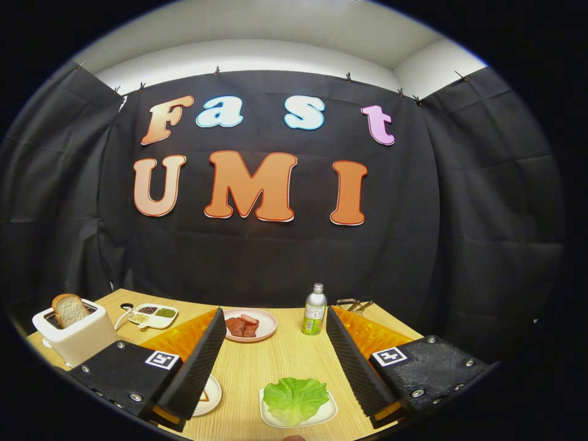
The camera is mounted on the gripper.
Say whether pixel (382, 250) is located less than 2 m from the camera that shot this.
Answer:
yep
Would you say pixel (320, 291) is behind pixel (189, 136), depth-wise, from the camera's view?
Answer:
nope
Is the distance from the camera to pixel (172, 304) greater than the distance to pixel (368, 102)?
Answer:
nope
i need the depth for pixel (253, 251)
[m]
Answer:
Somewhere near 0.799 m.
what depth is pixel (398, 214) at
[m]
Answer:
About 0.870 m from the camera.
